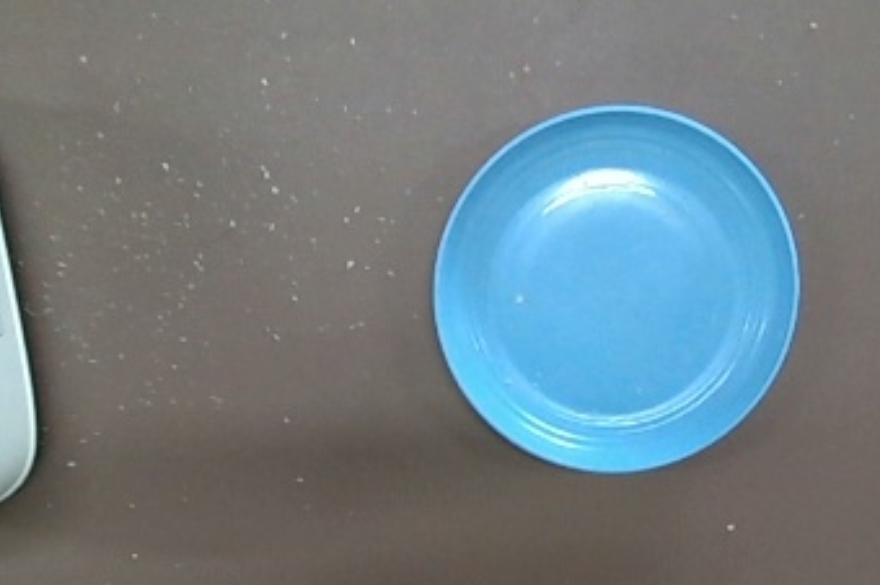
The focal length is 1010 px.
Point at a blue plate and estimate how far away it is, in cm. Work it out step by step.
Pixel: (617, 267)
Opposite edges: (486, 419), (746, 159)
Size in the image = sqrt((746 - 486)^2 + (419 - 159)^2) = 368 px
Real size: about 19.9 cm
Distance = focal length * real size / size in the image = 1010 * 19.9 / 368 = 54.6 cm
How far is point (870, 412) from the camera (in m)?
0.591
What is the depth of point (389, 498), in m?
0.591
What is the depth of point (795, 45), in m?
0.542
